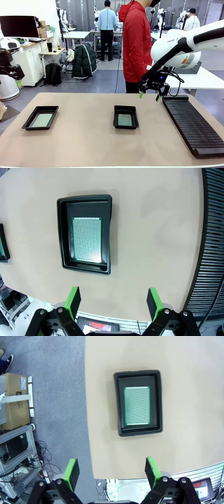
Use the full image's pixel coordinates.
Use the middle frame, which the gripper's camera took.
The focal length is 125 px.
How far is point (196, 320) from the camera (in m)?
0.282
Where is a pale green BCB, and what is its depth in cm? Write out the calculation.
Pixel: (86, 240)
Edge pixels: (86, 217), (86, 262)
Apparent size = 262 - 217 = 45 px
Actual size ~ 12.1 cm
Depth = focal length * actual size / apparent size = 125 * 12.1 / 45 = 33.6 cm
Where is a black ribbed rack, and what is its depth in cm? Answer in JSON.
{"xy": [210, 237], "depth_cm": 22.0}
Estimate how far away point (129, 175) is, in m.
0.239
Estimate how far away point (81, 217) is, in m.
0.302
